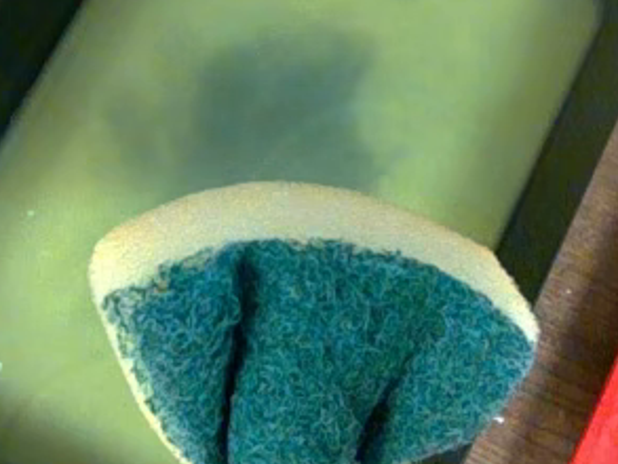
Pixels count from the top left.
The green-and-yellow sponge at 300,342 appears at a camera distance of 2.9 inches.
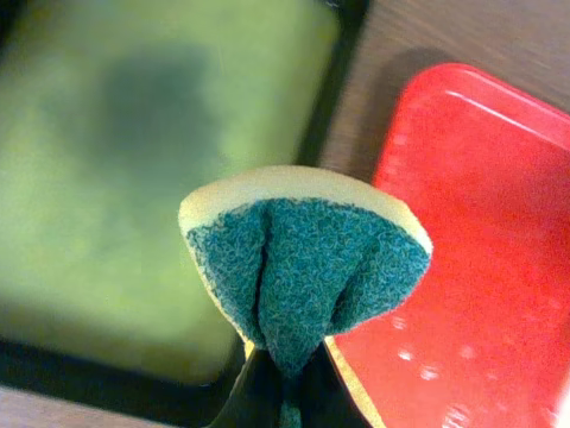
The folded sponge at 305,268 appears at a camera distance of 3.0 inches.
